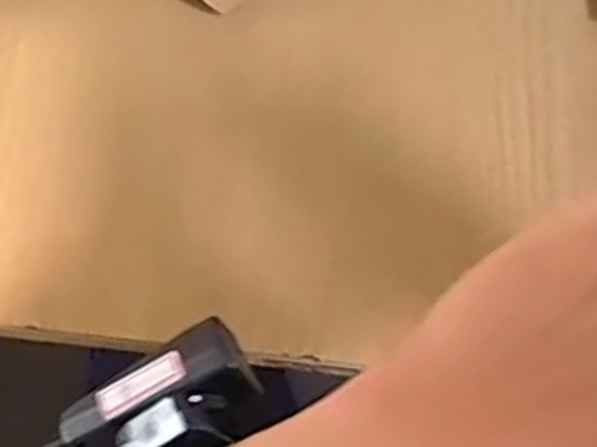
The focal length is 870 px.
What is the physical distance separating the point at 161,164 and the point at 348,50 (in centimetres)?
10.6

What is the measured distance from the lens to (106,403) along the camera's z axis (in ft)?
1.008

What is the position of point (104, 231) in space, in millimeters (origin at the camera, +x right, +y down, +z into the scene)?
(-85, 3, 374)

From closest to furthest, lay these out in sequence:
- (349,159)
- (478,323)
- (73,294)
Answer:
1. (478,323)
2. (73,294)
3. (349,159)

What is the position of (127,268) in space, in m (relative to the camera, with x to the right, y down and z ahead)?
(-0.074, 0.019, 0.371)

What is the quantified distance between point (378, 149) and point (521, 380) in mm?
169

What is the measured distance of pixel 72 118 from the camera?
0.388 meters

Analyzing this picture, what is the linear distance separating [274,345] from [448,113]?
5.44 inches

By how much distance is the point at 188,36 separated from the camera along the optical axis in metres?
0.410

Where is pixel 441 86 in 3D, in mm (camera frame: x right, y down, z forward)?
(62, -64, 435)

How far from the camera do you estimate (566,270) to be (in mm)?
283

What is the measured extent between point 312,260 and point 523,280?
12.8 cm

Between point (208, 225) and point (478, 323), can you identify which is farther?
point (208, 225)

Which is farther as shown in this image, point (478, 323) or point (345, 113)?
point (345, 113)

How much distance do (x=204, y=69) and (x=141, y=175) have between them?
0.061 m

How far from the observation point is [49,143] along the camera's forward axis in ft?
1.257

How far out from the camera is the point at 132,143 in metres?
0.388

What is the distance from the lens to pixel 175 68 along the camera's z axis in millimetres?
403

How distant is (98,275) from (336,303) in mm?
104

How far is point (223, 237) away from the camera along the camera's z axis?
0.390 meters

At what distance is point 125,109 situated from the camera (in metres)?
0.393

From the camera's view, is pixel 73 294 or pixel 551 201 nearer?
pixel 73 294

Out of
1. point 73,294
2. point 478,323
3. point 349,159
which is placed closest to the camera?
point 478,323
